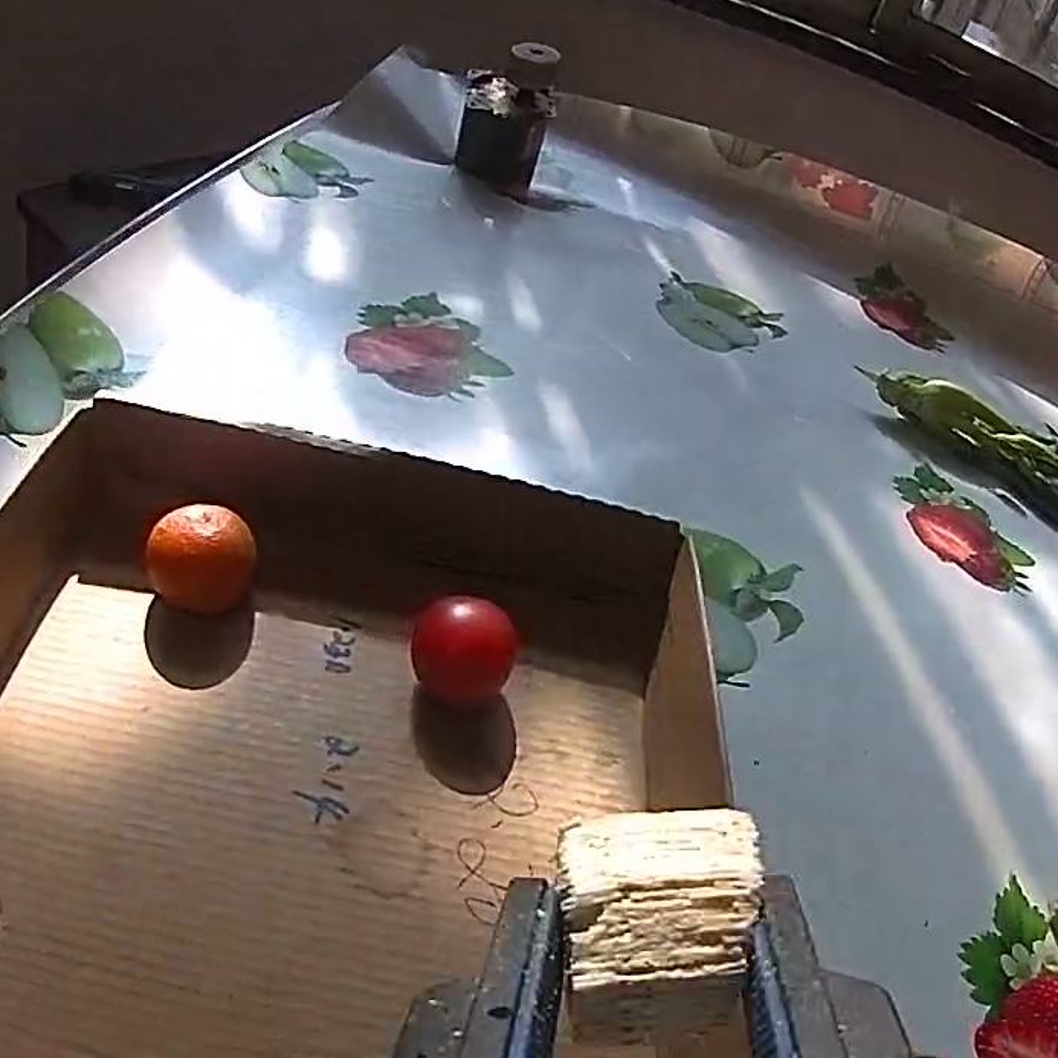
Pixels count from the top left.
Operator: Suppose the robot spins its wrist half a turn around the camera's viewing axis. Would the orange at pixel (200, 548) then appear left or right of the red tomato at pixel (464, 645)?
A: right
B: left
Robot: A
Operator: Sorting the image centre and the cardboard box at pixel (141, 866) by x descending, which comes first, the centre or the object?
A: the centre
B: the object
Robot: A
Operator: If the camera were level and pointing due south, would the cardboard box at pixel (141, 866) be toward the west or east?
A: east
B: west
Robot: A
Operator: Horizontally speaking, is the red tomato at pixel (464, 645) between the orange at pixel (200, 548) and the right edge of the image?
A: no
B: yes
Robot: B
